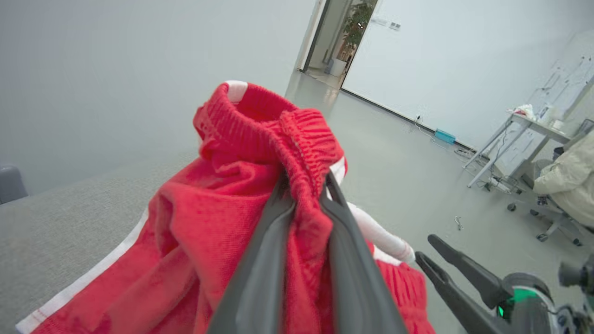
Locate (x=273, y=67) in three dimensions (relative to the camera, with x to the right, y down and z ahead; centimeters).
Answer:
(-10.3, -40.2, 98.3)

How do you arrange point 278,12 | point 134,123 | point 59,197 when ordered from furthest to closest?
point 278,12 > point 134,123 > point 59,197

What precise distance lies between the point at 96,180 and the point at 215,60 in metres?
0.536

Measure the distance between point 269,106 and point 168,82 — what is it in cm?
63.9

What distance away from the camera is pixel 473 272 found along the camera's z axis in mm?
214

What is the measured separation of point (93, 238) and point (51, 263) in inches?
1.68

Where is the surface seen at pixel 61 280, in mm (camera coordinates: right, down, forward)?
(-226, 116, 203)

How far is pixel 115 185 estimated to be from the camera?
33.2 cm

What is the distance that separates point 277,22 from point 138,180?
30.30 inches

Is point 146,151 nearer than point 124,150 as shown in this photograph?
No

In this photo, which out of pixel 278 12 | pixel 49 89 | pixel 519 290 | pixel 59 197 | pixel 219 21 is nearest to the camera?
pixel 519 290

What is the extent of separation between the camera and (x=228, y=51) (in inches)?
29.56

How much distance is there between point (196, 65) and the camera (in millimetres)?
684

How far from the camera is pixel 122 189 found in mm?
331

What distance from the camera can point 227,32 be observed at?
0.711 meters

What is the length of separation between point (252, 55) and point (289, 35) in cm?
21.8

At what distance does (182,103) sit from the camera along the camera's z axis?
2.348 feet

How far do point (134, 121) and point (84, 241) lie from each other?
454 millimetres

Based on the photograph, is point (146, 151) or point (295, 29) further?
point (295, 29)

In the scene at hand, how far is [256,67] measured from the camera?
0.899 m

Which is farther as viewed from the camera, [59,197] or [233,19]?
[233,19]

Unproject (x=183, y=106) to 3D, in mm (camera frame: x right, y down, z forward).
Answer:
(-365, -173, 724)

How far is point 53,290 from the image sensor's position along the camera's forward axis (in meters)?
0.192
